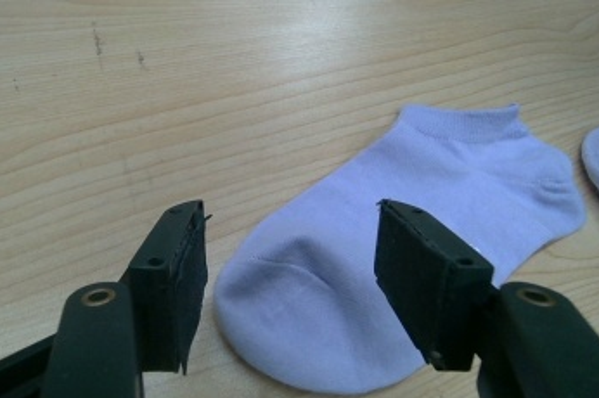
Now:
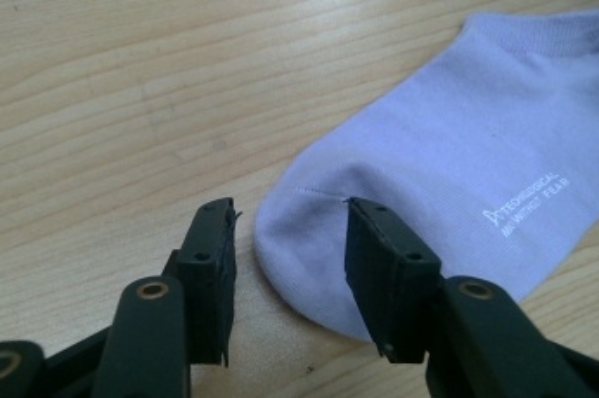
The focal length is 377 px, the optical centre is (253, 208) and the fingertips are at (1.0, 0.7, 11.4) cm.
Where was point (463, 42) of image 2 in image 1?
[396, 129]
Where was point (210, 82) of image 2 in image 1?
[184, 158]
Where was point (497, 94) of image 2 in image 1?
[423, 174]
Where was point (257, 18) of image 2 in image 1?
[226, 102]
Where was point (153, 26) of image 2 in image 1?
[136, 107]
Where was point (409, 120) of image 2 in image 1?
[351, 195]
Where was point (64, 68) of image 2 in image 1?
[57, 142]
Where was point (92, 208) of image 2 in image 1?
[76, 269]
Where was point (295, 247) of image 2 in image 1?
[249, 307]
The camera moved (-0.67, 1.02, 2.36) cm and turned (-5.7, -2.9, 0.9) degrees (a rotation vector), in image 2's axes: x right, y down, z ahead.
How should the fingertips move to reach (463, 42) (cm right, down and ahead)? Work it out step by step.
In image 1: (396, 129)
Lens distortion: small
Corrected for the turn = (396, 129) rotated by (5.7, 2.9, -0.9) degrees = (421, 84)
Parallax in x = 421 - 463 = -42 px
Pixels from centre = 421 - 253 = 168 px
Depth = (focal length * move right - pixels from centre * move ahead) / parallax = (377 * (-0.67) - 168 * 2.36) / (-42) = (-252.59 - 396.48) / (-42) = -649.07 / (-42) = 15.5 cm
Right of the camera = (x - centre x) * depth / focal length = (463 - 253) * 15.5 / 377 = 8.6 cm
Down from the camera = (y - centre y) * depth / focal length = (42 - 208) * 15.5 / 377 = -6.8 cm
From the fingertips = (right, down, depth) - fingertips = (8.6, -6.8, 15.5) - (1.0, 0.7, 11.4) = (7.6, -7.5, 4.1) cm
Would the fingertips close on that exact spot? no
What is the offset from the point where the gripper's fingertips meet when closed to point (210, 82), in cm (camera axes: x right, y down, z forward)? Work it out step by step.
In image 1: (184, 158)
Lens distortion: small
Corrected for the turn = (184, 158) rotated by (5.7, 2.9, -0.9) degrees = (201, 121)
Parallax in y = 121 - 82 = 39 px
Pixels from centre = 121 - 208 = -87 px
Depth = (focal length * move down - pixels from centre * move ahead) / parallax = (377 * 1.02 - (-87) * 2.36) / 39 = (384.54 - (-205.32)) / 39 = 589.86 / 39 = 15.1 cm
Right of the camera = (x - centre x) * depth / focal length = (210 - 253) * 15.1 / 377 = -1.7 cm
Down from the camera = (y - centre y) * depth / focal length = (82 - 208) * 15.1 / 377 = -5.0 cm
From the fingertips = (right, down, depth) - fingertips = (-1.7, -5.0, 15.1) - (1.0, 0.7, 11.4) = (-2.7, -5.7, 3.7) cm
Would the fingertips close on that exact spot? no
